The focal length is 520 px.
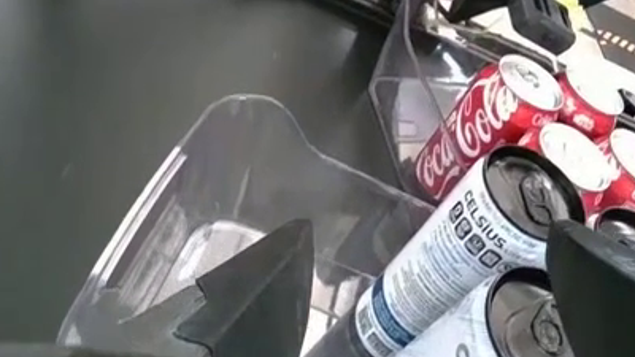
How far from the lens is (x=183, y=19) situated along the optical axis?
462 mm

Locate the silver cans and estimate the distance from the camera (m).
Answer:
(502, 240), 0.217 m

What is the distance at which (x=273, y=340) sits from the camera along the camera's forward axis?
8.5 cm

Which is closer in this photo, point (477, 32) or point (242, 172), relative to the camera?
point (242, 172)

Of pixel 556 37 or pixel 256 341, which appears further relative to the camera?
pixel 556 37

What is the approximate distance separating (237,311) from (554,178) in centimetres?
20.7

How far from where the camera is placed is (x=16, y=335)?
0.282 m

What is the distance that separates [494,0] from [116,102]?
0.985 feet

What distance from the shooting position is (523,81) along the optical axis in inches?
14.34

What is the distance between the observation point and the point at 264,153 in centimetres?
29.9

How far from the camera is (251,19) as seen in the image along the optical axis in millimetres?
494

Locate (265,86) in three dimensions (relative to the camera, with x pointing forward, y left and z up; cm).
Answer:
(44.7, 4.3, 7.9)

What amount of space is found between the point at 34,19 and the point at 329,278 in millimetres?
294

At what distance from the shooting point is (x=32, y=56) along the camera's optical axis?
0.387 m

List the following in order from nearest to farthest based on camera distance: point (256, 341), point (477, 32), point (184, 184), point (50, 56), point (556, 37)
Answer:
point (256, 341)
point (184, 184)
point (556, 37)
point (50, 56)
point (477, 32)

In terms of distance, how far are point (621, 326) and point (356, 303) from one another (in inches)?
10.67

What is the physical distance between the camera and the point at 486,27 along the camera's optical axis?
54.2 cm

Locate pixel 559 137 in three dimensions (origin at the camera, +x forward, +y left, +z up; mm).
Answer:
(322, -160, 27)
